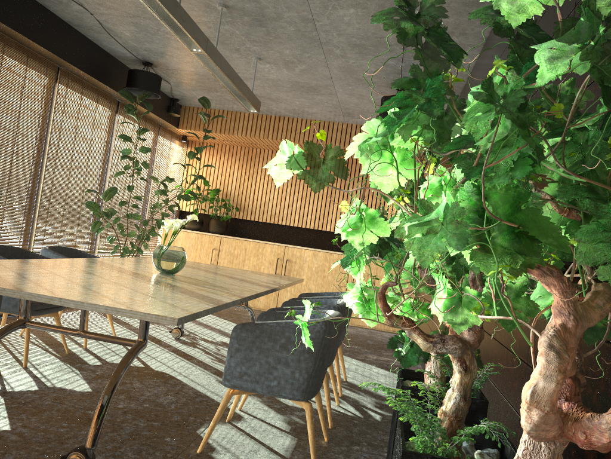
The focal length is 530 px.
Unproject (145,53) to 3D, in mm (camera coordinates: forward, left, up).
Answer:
(6878, 2075, 2284)

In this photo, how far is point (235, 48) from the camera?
619cm

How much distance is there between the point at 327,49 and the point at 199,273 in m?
2.80

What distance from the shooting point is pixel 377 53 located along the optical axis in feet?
18.7

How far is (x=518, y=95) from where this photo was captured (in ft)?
2.27

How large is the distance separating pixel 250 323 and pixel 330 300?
153 cm

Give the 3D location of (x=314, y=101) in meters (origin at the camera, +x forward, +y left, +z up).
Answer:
(8.02, -0.13, 1.94)

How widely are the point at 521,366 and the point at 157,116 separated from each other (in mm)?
7671

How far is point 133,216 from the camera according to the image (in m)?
8.87

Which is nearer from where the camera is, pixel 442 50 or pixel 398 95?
pixel 442 50

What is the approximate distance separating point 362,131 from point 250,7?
14.3 feet

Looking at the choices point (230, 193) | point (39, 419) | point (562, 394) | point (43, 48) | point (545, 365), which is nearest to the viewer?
point (545, 365)

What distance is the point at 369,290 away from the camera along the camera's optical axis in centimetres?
157

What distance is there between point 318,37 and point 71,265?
330cm

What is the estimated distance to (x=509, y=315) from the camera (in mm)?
1000

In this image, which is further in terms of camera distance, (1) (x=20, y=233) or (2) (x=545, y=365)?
(1) (x=20, y=233)

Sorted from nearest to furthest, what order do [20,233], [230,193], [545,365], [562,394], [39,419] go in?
[545,365], [562,394], [39,419], [20,233], [230,193]

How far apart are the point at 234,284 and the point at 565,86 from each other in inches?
144

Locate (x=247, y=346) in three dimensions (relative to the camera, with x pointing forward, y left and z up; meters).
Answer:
(3.21, 0.35, -0.71)

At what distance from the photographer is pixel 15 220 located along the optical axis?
6.11m

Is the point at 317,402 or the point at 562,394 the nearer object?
the point at 562,394

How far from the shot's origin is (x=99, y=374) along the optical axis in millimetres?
4531

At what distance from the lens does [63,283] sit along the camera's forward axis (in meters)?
3.11
